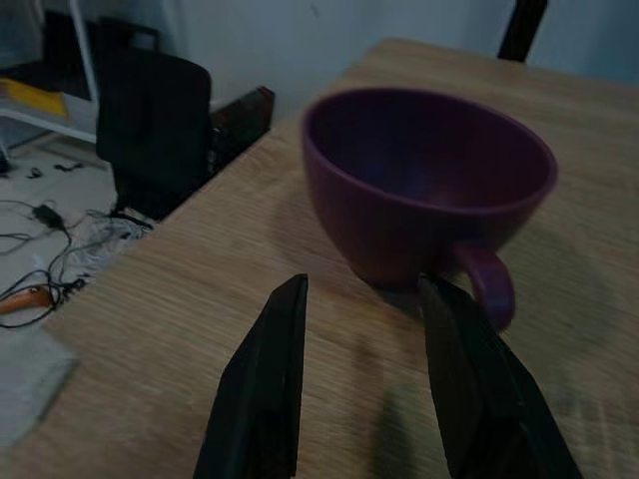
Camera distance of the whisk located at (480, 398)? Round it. I'd need a view that shows the whisk, and this one doesn't.
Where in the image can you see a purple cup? (423, 181)
